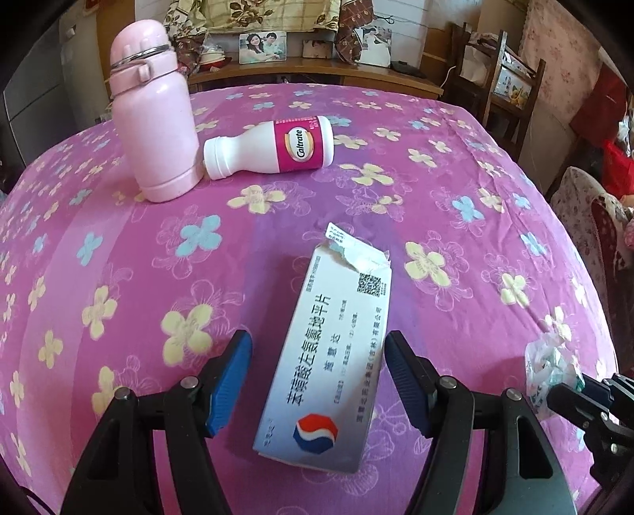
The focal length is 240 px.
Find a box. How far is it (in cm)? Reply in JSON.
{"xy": [316, 419], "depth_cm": 8.8}
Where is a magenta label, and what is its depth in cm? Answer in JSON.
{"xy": [298, 136], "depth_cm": 17.2}
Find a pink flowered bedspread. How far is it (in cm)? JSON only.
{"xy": [117, 288], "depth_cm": 13.4}
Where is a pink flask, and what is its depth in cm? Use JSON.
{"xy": [153, 117], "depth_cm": 12.0}
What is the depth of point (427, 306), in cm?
14.1
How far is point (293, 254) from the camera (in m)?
0.158
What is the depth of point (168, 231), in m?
0.164
